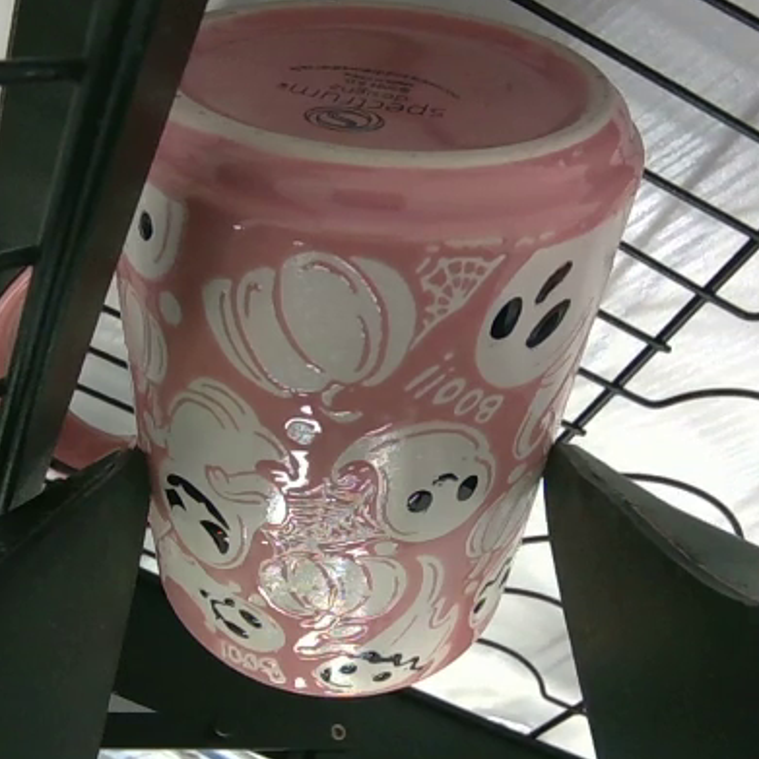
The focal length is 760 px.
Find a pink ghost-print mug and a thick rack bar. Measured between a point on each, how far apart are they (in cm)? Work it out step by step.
Pink ghost-print mug: at (369, 290), depth ≈ 8.9 cm
Thick rack bar: at (98, 193), depth ≈ 7.3 cm
Offset in the image plane ≈ 2.8 cm
Depth offset = 8.9 − 7.3 = 1.6 cm
Distance = √(offset in the image plane² + depth offset²) = √(2.8² + 1.6²) = 3.2 cm
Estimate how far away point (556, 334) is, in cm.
10.3
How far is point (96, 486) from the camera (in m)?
0.120
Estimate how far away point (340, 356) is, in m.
0.095
